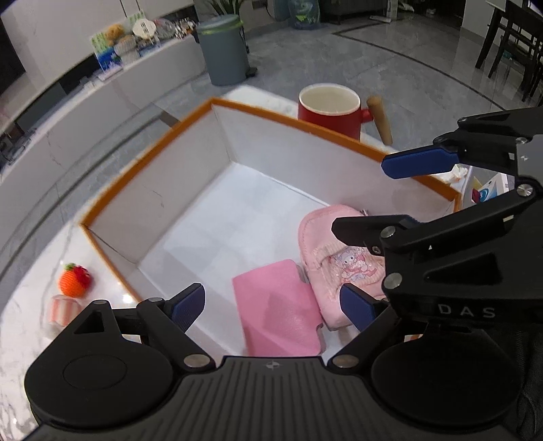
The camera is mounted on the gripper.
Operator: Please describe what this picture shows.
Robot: The picture shows a black gripper over an open box with a white interior containing two pink objects, on a pale table with a mug and other items nearby.
Operator: Next: depth of the wooden handle at <379, 120> minus depth of the point at <62, 309>. Round it. Tell me briefly.
Robot: Something like 4in.
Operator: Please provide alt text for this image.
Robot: Black gripper reaching over an open box that holds two pink objects.
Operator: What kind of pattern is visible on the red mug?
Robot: The red mug has a speckled pattern.
